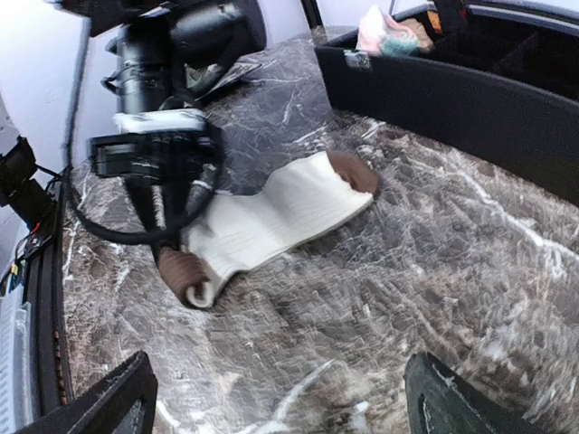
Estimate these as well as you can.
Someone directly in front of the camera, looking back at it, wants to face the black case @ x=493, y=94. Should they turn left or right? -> Left
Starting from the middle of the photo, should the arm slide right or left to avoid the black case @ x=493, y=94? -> Left
